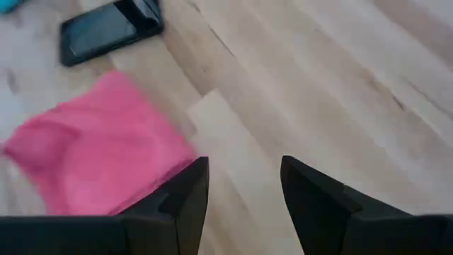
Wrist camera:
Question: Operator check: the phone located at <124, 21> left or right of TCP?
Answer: Left, I think.

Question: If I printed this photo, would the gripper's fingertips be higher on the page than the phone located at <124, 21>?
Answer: No.

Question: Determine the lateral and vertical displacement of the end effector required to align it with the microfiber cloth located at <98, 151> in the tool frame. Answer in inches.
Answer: Move the gripper 5.7 inches to the left and 2.0 inches down.

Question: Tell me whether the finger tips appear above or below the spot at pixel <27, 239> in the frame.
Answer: The finger tips appear above the spot at pixel <27, 239> in the frame.

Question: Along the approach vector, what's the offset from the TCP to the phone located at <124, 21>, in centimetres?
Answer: The phone located at <124, 21> is 24.0 centimetres ahead.

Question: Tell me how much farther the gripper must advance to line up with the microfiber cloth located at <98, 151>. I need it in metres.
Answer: 0.121 metres forward.

